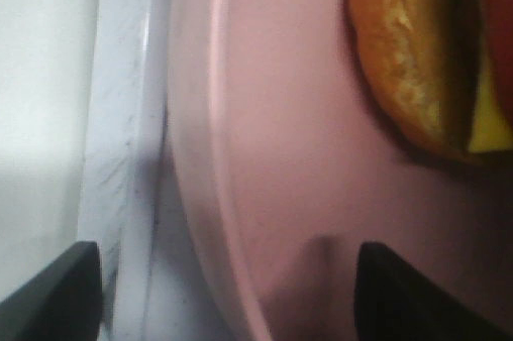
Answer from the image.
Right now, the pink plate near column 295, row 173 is 1.4 inches from the gripper tips.
